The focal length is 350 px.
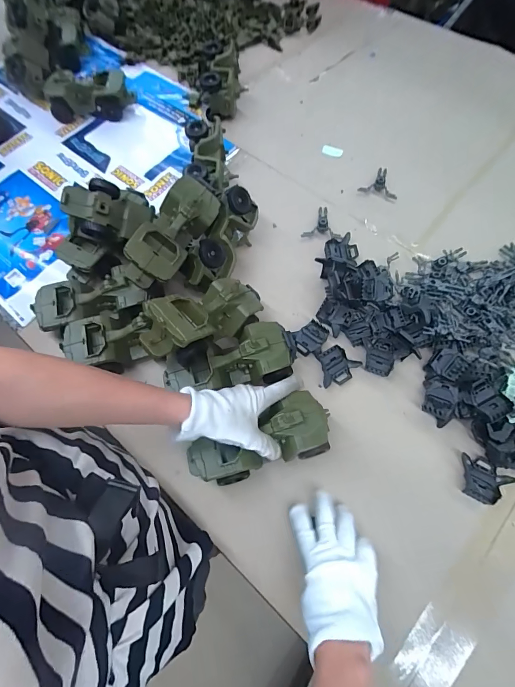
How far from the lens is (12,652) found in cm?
15.6

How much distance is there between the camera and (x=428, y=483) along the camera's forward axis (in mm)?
484

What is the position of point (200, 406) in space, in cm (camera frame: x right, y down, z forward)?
(-6.5, 7.1, 40.0)

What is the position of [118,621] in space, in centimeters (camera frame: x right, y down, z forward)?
(-11.5, 23.1, 29.2)

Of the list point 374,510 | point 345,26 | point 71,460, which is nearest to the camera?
point 71,460

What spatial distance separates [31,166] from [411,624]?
1.029m

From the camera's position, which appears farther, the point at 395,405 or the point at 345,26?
the point at 345,26

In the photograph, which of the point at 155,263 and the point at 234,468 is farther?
the point at 155,263

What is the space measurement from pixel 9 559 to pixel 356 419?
1.418 feet

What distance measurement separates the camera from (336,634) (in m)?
0.333

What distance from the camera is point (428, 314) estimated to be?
21.31 inches

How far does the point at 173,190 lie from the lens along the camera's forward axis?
534mm

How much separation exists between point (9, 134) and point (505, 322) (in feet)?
3.475

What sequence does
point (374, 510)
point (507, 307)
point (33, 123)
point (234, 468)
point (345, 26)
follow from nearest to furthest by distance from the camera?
point (234, 468)
point (374, 510)
point (507, 307)
point (33, 123)
point (345, 26)

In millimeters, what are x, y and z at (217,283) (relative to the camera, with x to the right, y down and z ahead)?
(-60, -90, 532)

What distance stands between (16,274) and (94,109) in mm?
428

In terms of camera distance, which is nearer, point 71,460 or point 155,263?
point 71,460

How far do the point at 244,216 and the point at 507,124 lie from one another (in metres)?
0.695

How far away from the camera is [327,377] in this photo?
1.751 feet

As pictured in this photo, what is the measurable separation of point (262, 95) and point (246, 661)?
1.508 m

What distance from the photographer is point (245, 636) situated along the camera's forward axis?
106.2 cm

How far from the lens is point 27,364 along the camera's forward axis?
1.056 feet

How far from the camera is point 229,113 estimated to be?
2.486 ft
